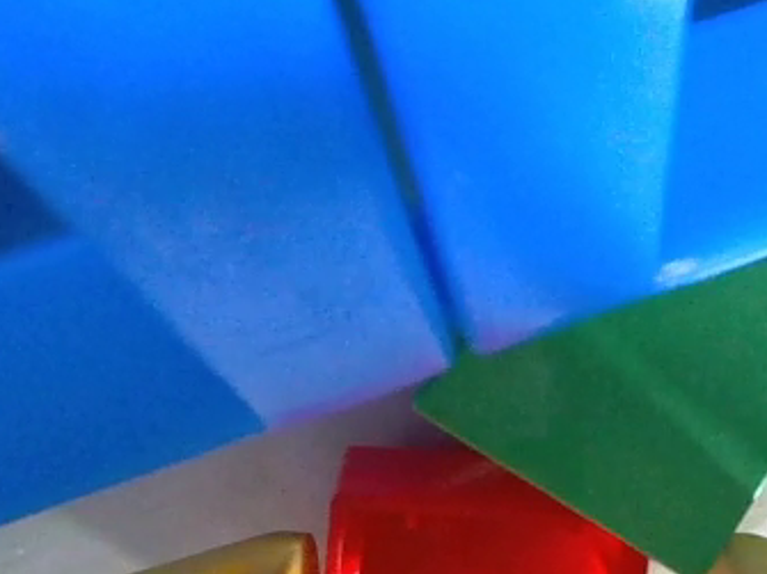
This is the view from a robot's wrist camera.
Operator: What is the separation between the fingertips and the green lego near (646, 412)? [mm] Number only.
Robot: 24
